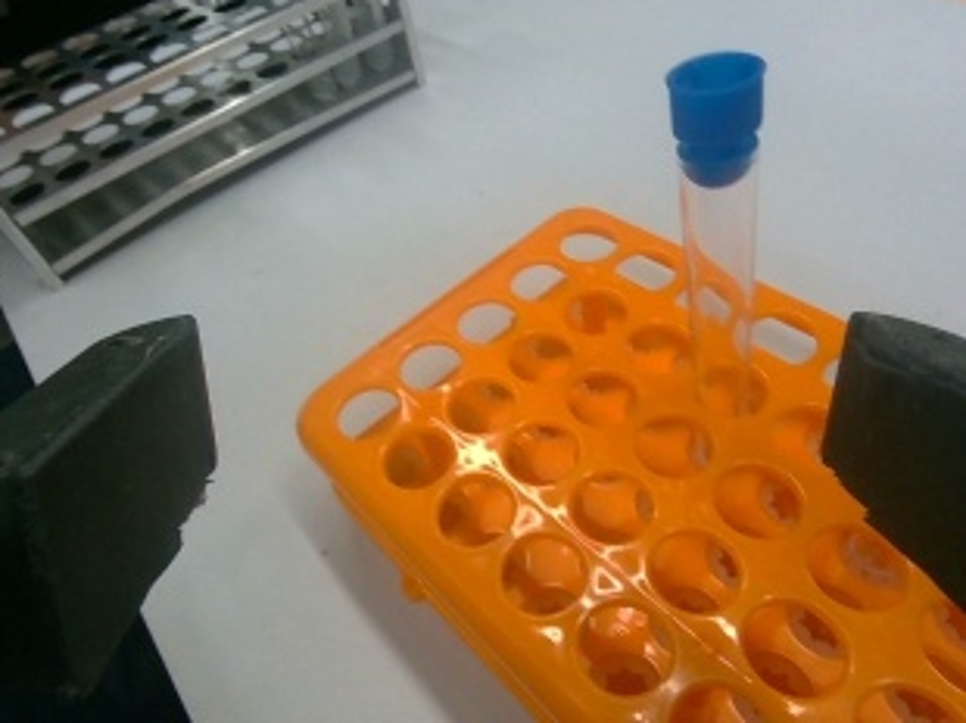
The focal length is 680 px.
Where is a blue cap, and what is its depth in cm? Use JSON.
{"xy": [715, 82], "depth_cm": 11.4}
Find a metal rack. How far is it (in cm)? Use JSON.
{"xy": [176, 107], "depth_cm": 35.8}
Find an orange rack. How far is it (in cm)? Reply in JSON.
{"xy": [624, 528], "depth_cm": 15.1}
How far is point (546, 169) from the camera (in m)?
0.336
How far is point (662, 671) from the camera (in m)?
0.130
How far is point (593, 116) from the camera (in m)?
0.361
